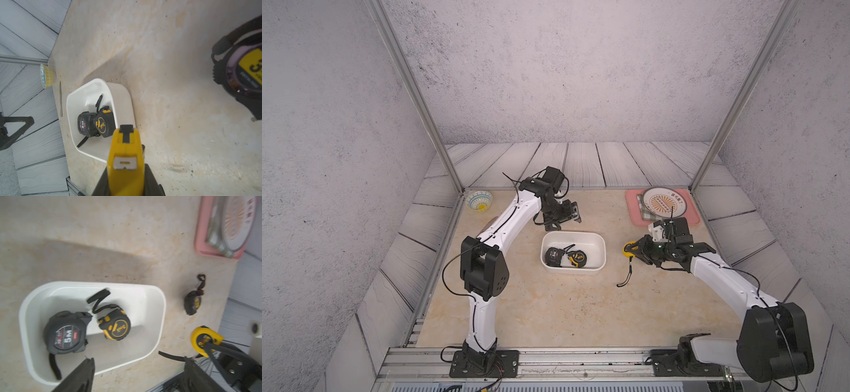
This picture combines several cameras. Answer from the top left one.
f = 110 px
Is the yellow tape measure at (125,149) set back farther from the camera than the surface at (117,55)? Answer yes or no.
no
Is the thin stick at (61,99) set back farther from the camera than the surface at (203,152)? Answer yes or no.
yes
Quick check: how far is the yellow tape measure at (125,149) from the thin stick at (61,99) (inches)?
My estimate is 25.2 in.
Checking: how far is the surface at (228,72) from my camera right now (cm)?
Depth: 11.4 cm.
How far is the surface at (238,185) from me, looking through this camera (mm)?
The camera is 140 mm from the surface at (238,185).
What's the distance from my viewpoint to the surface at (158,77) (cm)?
Its depth is about 20.0 cm.
